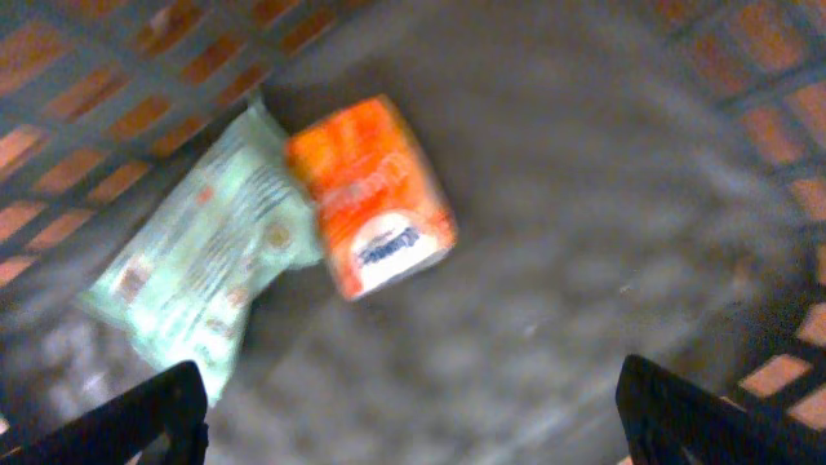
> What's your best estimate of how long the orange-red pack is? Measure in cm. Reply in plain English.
Probably 7.5 cm.
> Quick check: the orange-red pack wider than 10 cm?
No
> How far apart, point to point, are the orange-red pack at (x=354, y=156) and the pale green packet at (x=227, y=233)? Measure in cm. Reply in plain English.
About 6.0 cm apart.
